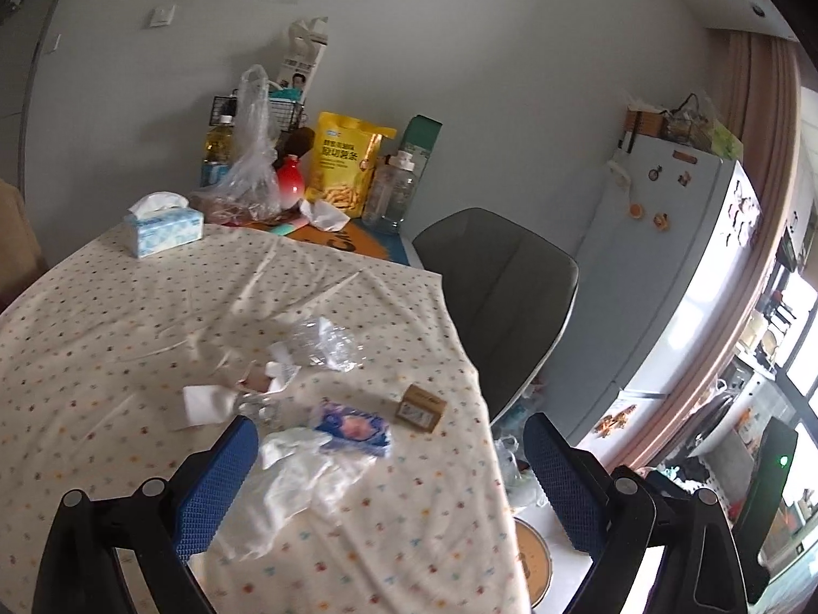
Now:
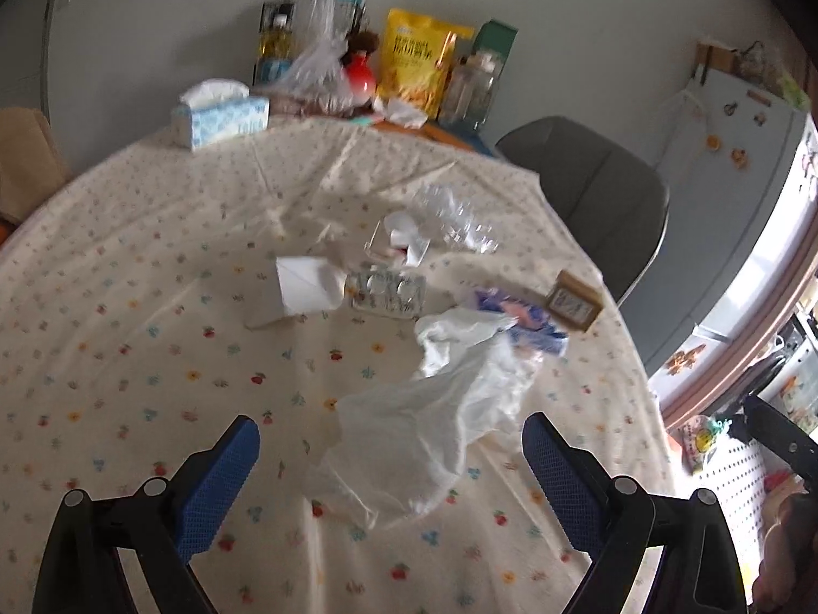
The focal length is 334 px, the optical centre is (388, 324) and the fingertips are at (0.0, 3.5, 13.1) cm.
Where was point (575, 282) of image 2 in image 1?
[419, 394]
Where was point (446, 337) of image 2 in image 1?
[291, 446]
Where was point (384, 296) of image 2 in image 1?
[252, 416]
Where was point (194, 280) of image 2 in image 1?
[135, 391]
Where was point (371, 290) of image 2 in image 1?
[242, 412]
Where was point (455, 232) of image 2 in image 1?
[319, 360]
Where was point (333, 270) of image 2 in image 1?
[224, 393]
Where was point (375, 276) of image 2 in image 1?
[246, 402]
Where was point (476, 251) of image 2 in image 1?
[341, 371]
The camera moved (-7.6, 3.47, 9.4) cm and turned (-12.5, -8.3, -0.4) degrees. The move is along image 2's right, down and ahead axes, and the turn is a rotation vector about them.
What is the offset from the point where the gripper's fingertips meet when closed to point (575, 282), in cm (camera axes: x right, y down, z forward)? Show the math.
Match in image 1: (419, 394)
Lens distortion: too large to triangulate
Depth ~ 25.0 cm
Right of the camera ~ 15.9 cm
Down from the camera ~ -3.6 cm
From the fingertips = (right, down, depth) - fingertips = (15.9, -3.6, 25.0) - (0.0, 3.5, 13.1) = (15.9, -7.1, 11.9) cm
Between the fingers? no
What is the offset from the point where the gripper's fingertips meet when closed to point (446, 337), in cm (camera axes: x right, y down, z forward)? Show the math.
Match in image 1: (291, 446)
Lens distortion: too large to triangulate
Depth ~ 15.9 cm
Right of the camera = (x - centre x) * depth / focal length = (446 - 388) * 15.9 / 334 = 2.8 cm
Down from the camera = (y - centre y) * depth / focal length = (337 - 324) * 15.9 / 334 = 0.6 cm
From the fingertips = (right, down, depth) - fingertips = (2.8, 0.6, 15.9) - (0.0, 3.5, 13.1) = (2.8, -2.9, 2.8) cm
Between the fingers? no
